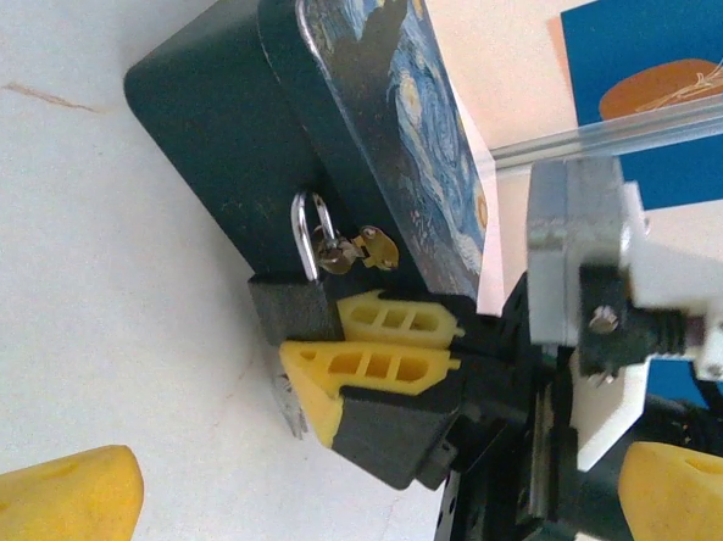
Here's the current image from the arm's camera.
> how far sideways is the dark padlock from the tool tip
A) 30 mm left B) 30 mm right
A)
